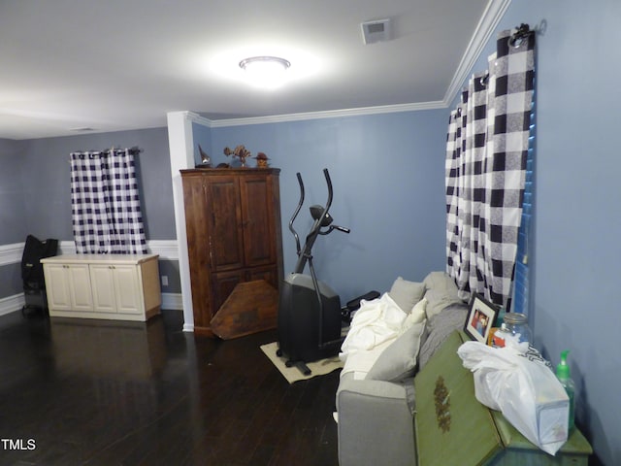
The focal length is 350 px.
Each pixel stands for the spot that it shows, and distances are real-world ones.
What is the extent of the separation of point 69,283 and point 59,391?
2064 millimetres

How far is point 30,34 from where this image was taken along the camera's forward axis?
182 cm

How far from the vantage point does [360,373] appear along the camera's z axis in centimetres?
205

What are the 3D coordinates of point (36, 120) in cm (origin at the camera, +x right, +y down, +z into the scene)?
(-298, -122, 382)

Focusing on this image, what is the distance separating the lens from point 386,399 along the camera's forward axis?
5.43ft

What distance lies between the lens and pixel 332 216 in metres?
4.11

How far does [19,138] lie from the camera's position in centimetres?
491

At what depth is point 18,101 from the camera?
3064mm

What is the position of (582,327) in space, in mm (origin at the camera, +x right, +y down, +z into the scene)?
(810, 282, 1047)

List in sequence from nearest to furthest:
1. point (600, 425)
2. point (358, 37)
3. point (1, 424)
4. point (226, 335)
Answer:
point (600, 425) < point (358, 37) < point (1, 424) < point (226, 335)

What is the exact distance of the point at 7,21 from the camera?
1.67m

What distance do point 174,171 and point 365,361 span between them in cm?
280

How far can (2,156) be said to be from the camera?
15.8 feet

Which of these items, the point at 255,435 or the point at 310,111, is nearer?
the point at 255,435

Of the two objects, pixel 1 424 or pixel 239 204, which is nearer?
pixel 1 424

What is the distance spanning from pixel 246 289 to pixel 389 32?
2.79m

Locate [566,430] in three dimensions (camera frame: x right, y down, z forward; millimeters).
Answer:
(666, 514, 916)

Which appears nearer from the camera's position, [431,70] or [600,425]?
[600,425]

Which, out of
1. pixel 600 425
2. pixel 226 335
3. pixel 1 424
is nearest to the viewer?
pixel 600 425

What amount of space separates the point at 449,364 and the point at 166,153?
425 cm

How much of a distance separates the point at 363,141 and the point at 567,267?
3.06m

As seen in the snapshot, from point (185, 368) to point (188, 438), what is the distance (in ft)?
3.18

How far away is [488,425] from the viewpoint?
1030mm
